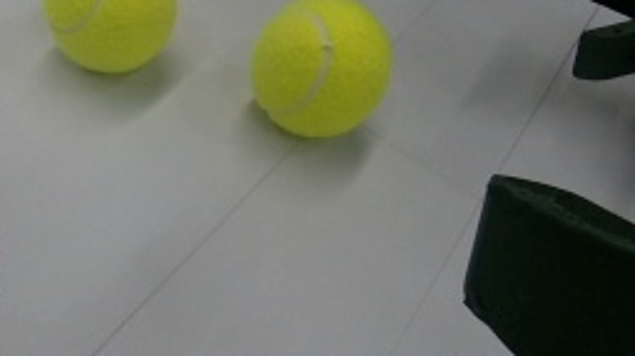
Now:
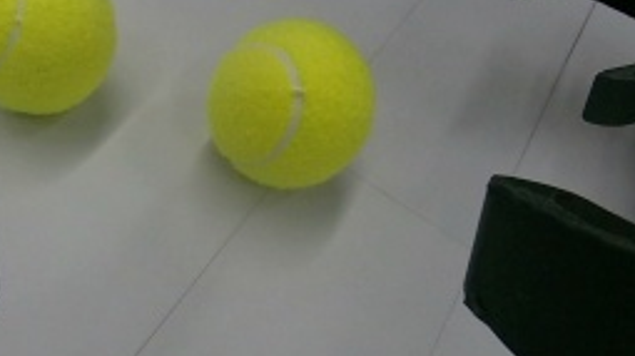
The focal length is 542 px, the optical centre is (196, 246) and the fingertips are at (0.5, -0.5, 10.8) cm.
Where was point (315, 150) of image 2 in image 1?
[339, 96]
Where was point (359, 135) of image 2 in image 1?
[378, 87]
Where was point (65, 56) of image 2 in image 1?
[138, 18]
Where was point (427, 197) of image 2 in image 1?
[437, 157]
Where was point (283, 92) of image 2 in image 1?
[314, 46]
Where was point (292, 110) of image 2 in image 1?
[321, 61]
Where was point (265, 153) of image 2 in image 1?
[297, 99]
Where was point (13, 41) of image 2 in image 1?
[98, 3]
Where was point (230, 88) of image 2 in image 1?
[270, 45]
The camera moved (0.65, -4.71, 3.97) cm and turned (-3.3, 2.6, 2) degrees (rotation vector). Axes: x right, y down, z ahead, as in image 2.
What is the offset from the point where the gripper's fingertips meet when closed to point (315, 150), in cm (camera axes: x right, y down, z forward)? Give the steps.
Same point in image 1: (339, 96)
Lens distortion: small
Corrected for the turn = (339, 96) rotated by (3.3, -2.6, -2) degrees = (309, 59)
Disparity in y = 59 - 150 = -91 px
Pixels from centre = 59 - 246 = -187 px
Depth = (focal length * move down - pixels from centre * move ahead) / disparity = (542 * (-4.71) - (-187) * 3.97) / (-91) = (-2552.82 - (-742.39)) / (-91) = -1810.43 / (-91) = 19.9 cm
Right of the camera = (x - centre x) * depth / focal length = (315 - 196) * 19.9 / 542 = 4.4 cm
Down from the camera = (y - centre y) * depth / focal length = (150 - 246) * 19.9 / 542 = -3.5 cm
From the fingertips = (right, down, depth) - fingertips = (4.4, -3.5, 19.9) - (0.5, -0.5, 10.8) = (3.9, -3.0, 9.1) cm
If I closed now, would that point be between the fingertips? no
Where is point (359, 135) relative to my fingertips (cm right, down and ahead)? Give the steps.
Same point in image 1: (378, 87)
Lens distortion: small
Corrected for the turn = (378, 87) rotated by (3.3, -2.6, -2) degrees = (348, 49)
Disparity in y = 49 - 135 = -86 px
Pixels from centre = 49 - 246 = -197 px
Depth = (focal length * move down - pixels from centre * move ahead) / disparity = (542 * (-4.71) - (-197) * 3.97) / (-86) = (-2552.82 - (-782.09)) / (-86) = -1770.73 / (-86) = 20.6 cm
Right of the camera = (x - centre x) * depth / focal length = (359 - 196) * 20.6 / 542 = 6.2 cm
Down from the camera = (y - centre y) * depth / focal length = (135 - 246) * 20.6 / 542 = -4.2 cm
From the fingertips = (right, down, depth) - fingertips = (6.2, -4.2, 20.6) - (0.5, -0.5, 10.8) = (5.7, -3.7, 9.8) cm
If I closed now, would that point be between the fingertips? no
